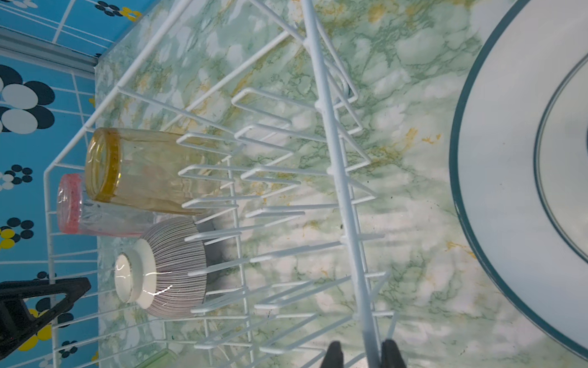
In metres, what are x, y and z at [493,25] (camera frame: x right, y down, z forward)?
(0.126, -0.096, 0.158)

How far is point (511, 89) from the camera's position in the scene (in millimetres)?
123

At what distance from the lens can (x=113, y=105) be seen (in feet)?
2.14

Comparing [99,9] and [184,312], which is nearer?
[184,312]

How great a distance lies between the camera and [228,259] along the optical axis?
0.36 meters

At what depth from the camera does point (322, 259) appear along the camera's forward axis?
0.834 feet

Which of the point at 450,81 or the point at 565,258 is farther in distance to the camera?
the point at 450,81

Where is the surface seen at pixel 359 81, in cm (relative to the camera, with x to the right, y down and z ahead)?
(5.7, -8.0, 23.1)

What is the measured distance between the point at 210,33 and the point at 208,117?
10.2 cm

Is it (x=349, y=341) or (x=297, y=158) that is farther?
(x=297, y=158)

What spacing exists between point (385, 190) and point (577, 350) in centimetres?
14.0

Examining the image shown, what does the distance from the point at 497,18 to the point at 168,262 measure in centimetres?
34.5

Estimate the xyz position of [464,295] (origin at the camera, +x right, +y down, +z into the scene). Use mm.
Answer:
(113, 70, 163)

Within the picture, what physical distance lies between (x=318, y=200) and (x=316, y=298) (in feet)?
0.28

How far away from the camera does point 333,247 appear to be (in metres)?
0.24

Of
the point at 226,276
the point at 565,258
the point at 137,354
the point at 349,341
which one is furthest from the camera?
the point at 137,354

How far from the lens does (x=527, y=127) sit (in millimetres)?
120

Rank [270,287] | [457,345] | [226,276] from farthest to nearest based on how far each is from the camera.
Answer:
[226,276] → [270,287] → [457,345]

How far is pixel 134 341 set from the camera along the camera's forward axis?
1.831ft

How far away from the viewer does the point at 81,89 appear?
798 mm

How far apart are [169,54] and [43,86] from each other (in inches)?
17.13

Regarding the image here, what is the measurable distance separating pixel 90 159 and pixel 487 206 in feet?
1.08

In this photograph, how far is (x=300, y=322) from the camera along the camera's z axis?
26.9 cm
